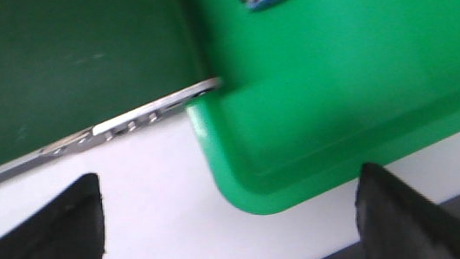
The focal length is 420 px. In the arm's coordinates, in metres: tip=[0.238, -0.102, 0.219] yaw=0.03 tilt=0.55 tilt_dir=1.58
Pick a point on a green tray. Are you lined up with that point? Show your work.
Green tray: pixel (378, 61)
Spot straight below the gripper: (232, 181)
Offset right in the picture ≈ 0.114 m
Offset up in the picture ≈ 0.088 m
Picture right, in the arm's axes = (cos(yaw), sin(yaw)) = (cos(0.03), sin(0.03)) = (1.000, 0.030)
Picture up, in the arm's axes = (-sin(yaw), cos(yaw)) = (-0.030, 1.000)
Move = offset right × picture right + offset up × picture up = 0.114 × (1.000, 0.030) + 0.088 × (-0.030, 1.000) = (0.111, 0.091) m
Goal = tip + move = (0.238, -0.102) + (0.111, 0.091) = (0.349, -0.011) m
Distance to move = √(0.111² + 0.091²) = 0.144 m
Lined up (within 0.02 m)? 0.144 ≥ 0.02, so no
